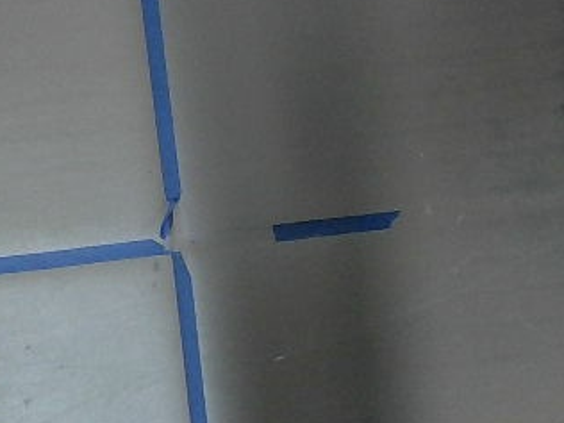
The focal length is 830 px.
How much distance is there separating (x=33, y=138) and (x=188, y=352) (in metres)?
0.157

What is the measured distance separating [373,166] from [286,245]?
0.069 m

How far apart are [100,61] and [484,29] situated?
0.224 m

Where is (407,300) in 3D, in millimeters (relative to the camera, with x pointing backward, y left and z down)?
(-502, -74, 53)

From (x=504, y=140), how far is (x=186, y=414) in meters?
0.249

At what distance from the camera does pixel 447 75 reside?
495 mm

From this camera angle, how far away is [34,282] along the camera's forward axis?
48.0cm

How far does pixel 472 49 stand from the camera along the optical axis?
1.625 ft

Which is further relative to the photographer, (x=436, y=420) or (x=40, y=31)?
(x=436, y=420)

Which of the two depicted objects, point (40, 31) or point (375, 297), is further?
point (375, 297)

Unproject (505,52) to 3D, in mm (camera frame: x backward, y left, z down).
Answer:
(-497, -129, -93)

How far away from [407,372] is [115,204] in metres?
0.201

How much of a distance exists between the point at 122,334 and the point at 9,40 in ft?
0.611

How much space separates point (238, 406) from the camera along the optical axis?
49.7 cm

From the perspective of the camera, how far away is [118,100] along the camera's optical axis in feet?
1.563

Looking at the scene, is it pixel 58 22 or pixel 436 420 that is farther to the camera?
pixel 436 420

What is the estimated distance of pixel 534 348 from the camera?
0.512 metres

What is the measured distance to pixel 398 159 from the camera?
0.496 meters

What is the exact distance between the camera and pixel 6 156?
0.472 m

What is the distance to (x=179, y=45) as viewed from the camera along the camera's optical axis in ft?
1.567

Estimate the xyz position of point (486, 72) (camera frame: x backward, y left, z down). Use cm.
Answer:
(-49.7, -11.8, -8.1)
